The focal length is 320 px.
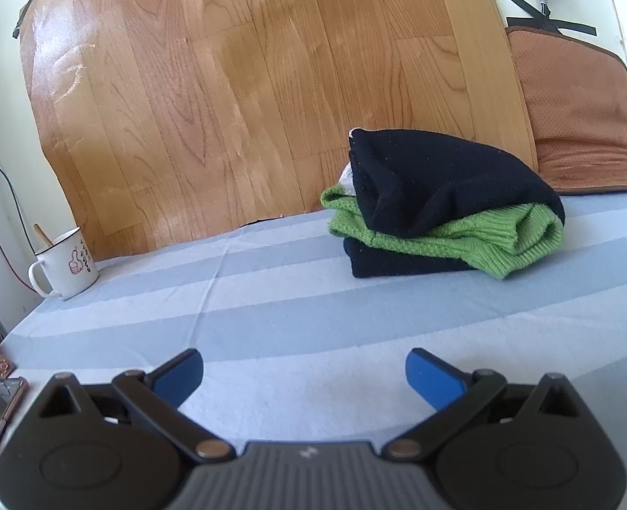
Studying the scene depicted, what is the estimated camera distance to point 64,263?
1.214ft

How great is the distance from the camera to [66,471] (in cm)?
3.7

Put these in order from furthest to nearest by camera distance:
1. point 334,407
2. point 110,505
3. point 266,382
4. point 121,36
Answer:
point 121,36 > point 266,382 > point 334,407 > point 110,505

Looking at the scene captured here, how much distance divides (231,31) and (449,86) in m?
0.310

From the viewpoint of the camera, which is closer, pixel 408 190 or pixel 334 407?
pixel 334 407

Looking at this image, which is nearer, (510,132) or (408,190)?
(408,190)

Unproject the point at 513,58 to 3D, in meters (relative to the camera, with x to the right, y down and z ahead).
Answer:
(0.297, -0.299, 0.348)

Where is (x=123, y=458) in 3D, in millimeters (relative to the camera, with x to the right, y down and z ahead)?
(-39, 41, 47)

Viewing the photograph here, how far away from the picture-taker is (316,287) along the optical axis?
261 millimetres

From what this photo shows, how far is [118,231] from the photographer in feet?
1.593

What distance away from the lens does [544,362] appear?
13.6cm

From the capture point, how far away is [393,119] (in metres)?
0.413

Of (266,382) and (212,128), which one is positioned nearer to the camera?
(266,382)

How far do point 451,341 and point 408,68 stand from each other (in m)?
0.374

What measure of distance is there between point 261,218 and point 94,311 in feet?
0.879

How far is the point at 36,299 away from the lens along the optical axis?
45.4 cm

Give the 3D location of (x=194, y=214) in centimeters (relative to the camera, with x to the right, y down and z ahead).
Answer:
(-18.2, -6.3, 47.1)

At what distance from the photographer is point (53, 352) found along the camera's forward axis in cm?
25.9

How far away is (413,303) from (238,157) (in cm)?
33.5

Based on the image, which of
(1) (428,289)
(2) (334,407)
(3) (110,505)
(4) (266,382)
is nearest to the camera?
(3) (110,505)

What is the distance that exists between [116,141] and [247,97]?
0.723ft

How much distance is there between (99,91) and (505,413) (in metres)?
0.577

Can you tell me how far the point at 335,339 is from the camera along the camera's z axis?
19.9 centimetres
